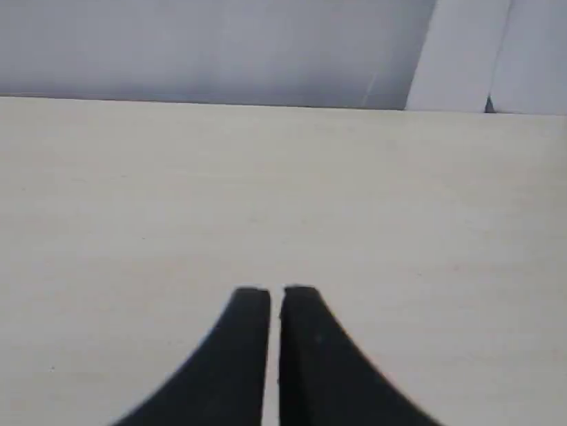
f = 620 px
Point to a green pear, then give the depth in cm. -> Not visible
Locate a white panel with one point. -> column 495, row 36
